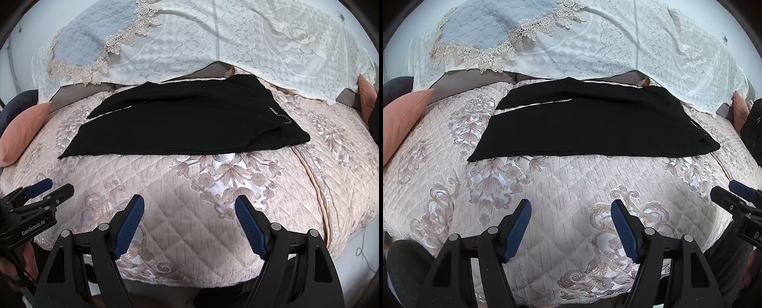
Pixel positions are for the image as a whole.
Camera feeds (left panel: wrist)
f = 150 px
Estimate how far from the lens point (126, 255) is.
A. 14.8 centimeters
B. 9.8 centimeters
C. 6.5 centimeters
A. 14.8 centimeters
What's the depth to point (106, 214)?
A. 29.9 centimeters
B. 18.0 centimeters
B. 18.0 centimeters
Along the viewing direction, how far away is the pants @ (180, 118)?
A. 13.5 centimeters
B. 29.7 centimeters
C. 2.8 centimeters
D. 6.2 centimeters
B. 29.7 centimeters
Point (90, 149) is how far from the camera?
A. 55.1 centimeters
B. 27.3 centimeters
B. 27.3 centimeters
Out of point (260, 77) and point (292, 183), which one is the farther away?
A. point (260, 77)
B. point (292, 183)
A. point (260, 77)
